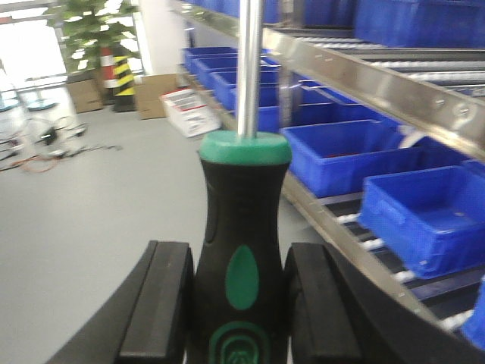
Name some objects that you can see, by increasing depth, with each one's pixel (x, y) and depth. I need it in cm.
1. metal roller conveyor rack: [428, 90]; 73.2 cm
2. blue plastic bin: [474, 329]; 84.9 cm
3. blue plastic bin: [433, 220]; 130.9 cm
4. blue plastic bin: [330, 159]; 132.9 cm
5. blue plastic bin: [389, 23]; 136.0 cm
6. blue plastic bin: [314, 108]; 196.3 cm
7. blue plastic bin: [203, 67]; 264.6 cm
8. brown cardboard box: [148, 92]; 319.3 cm

